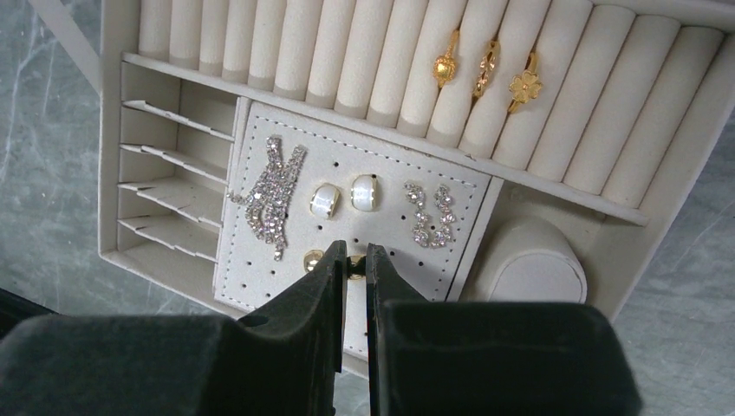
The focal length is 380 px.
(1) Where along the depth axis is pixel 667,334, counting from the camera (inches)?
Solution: 8.1
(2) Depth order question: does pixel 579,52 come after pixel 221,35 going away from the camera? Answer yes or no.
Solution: no
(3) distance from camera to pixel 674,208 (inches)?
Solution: 4.5
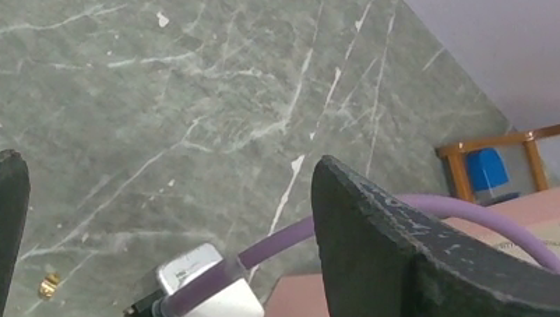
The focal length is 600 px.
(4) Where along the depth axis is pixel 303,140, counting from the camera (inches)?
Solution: 22.4
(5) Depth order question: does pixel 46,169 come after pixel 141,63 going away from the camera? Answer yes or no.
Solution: no
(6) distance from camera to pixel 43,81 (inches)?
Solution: 16.0
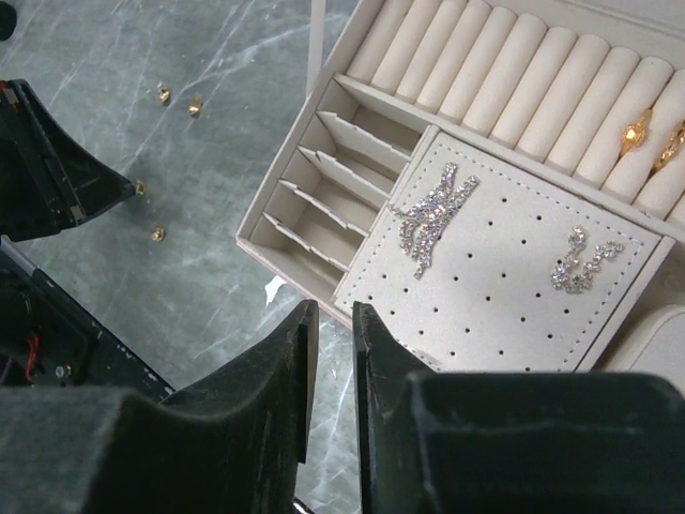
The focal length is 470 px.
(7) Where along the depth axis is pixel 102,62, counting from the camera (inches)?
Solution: 17.3
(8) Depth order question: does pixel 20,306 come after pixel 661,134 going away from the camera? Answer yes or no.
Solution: yes
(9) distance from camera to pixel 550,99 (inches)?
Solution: 7.9
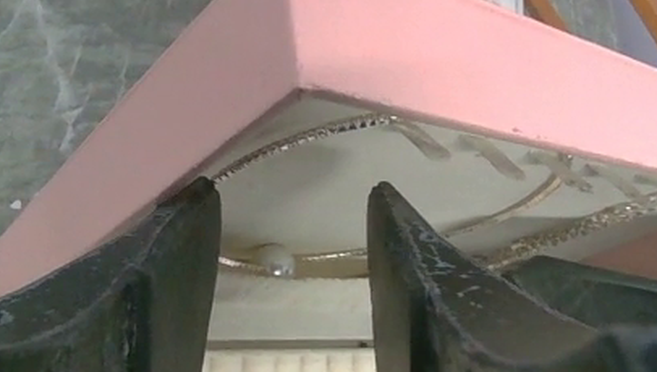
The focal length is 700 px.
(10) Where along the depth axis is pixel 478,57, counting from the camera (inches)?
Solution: 4.7
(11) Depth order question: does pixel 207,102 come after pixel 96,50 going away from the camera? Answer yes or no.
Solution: no
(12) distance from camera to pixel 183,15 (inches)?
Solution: 14.3
